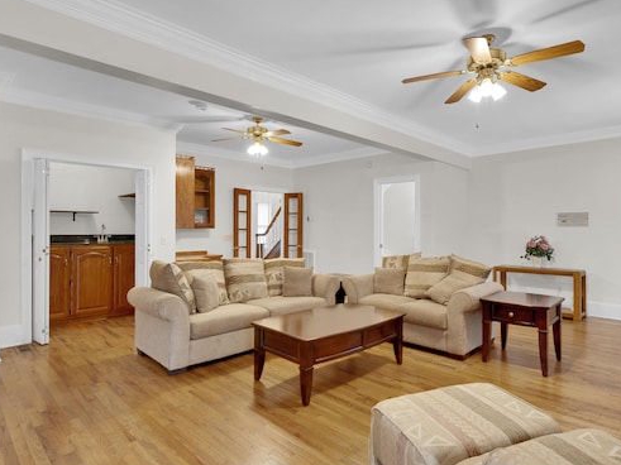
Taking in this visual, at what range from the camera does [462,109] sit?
4.62 meters

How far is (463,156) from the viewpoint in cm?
645

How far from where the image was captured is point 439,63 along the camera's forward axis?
11.1 ft

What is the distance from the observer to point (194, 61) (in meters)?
3.08

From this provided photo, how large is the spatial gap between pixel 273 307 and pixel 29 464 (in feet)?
7.51

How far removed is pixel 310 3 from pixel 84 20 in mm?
1409

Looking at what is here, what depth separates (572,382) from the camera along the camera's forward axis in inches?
123

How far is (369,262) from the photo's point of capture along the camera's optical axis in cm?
707

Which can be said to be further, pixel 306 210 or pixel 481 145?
pixel 306 210

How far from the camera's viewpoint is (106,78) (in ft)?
13.0

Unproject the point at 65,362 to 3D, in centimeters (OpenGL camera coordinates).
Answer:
(-226, -120, -377)

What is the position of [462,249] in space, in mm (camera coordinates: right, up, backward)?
(2569, -290, -6580)

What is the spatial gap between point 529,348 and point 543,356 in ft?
2.78

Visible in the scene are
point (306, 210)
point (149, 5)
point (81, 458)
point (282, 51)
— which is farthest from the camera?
point (306, 210)

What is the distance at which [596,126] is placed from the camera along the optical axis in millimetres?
5201

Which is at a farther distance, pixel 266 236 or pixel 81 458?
pixel 266 236

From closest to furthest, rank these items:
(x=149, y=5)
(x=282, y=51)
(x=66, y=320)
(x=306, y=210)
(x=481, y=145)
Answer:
(x=149, y=5)
(x=282, y=51)
(x=66, y=320)
(x=481, y=145)
(x=306, y=210)

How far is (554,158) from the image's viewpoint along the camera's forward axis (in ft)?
19.0

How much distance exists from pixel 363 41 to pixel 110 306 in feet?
15.9

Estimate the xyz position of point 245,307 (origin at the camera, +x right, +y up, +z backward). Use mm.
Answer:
(-639, -755, -3999)

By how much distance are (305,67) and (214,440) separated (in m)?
2.94

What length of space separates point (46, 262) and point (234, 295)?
2133 millimetres

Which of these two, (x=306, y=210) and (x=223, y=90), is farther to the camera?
(x=306, y=210)
